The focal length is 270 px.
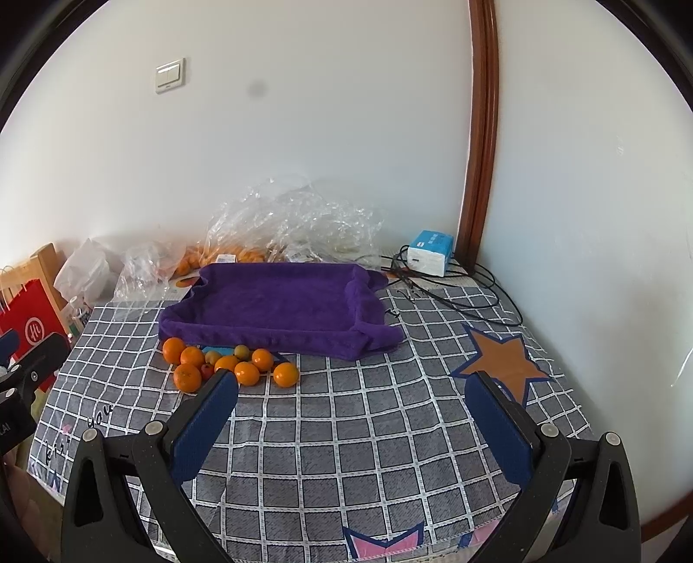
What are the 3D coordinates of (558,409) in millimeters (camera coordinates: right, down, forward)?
(304, 170, 279)

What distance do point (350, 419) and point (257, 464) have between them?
0.406ft

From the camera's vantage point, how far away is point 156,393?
287mm

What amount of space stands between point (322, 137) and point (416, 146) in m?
0.233

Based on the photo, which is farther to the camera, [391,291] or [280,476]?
[391,291]

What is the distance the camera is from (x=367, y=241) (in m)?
0.617

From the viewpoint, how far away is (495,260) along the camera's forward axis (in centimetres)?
61.7

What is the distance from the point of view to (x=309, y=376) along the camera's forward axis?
34.9 cm

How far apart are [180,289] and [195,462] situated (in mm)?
559

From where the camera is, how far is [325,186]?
0.612m

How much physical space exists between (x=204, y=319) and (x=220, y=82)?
1.796ft

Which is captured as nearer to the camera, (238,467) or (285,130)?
(238,467)

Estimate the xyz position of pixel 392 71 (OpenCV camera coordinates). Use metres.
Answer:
(0.096, -0.535, 0.467)

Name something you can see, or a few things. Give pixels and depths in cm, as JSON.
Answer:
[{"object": "blue-white box", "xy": [430, 253], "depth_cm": 56.2}, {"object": "purple cloth-lined tray", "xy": [277, 303], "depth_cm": 47.5}]

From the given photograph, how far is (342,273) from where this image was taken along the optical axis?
1.747 ft

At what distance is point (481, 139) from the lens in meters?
0.542

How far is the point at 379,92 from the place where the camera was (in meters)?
0.498

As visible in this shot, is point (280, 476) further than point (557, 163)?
No
